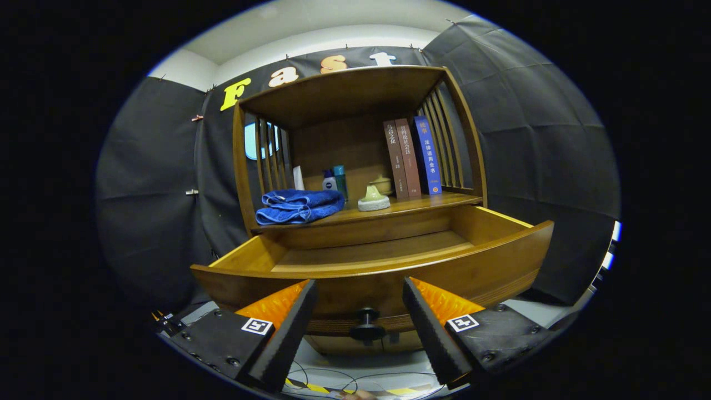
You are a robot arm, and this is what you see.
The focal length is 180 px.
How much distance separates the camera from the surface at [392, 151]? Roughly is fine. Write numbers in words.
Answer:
forty-nine centimetres
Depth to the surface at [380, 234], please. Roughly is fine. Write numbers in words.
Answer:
forty-six centimetres
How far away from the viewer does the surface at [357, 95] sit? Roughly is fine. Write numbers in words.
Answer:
forty-three centimetres
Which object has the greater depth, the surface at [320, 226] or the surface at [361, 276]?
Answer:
the surface at [320, 226]
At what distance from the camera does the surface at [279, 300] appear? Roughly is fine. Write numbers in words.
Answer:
ten centimetres
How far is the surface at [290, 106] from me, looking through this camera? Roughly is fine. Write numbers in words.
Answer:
forty-three centimetres
